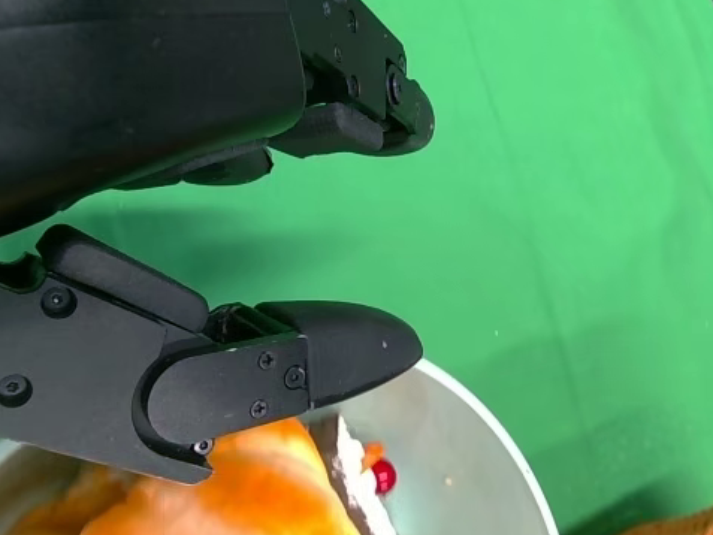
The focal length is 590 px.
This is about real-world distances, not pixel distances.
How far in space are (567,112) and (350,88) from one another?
10.82 inches

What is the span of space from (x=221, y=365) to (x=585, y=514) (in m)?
0.289

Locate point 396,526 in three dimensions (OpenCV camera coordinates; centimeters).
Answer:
(1.6, 10.1, 22.6)

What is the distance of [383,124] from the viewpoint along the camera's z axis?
0.170 m

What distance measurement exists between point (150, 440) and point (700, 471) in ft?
1.291

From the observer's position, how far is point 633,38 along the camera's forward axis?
1.395 ft

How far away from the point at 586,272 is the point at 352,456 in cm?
21.8

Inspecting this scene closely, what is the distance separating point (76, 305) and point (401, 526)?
17.1 centimetres

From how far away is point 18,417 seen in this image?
9.3cm

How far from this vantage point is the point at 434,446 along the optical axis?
0.224 metres

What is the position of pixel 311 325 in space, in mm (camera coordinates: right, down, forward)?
(-10, 13, 131)

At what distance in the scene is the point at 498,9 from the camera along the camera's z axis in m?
0.364

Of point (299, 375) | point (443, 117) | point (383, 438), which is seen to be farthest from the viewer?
point (443, 117)

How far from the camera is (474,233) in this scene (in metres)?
0.324

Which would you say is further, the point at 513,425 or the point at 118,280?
the point at 513,425

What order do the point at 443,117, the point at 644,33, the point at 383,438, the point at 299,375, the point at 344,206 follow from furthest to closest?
1. the point at 644,33
2. the point at 443,117
3. the point at 344,206
4. the point at 383,438
5. the point at 299,375

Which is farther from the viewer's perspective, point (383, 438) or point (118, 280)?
point (383, 438)

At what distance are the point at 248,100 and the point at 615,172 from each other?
0.356 metres

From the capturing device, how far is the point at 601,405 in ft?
1.161

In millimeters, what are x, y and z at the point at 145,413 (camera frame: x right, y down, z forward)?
(-40, 28, 109)

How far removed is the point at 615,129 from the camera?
400 millimetres

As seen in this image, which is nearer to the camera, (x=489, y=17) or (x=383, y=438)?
(x=383, y=438)

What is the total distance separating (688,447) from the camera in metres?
0.387
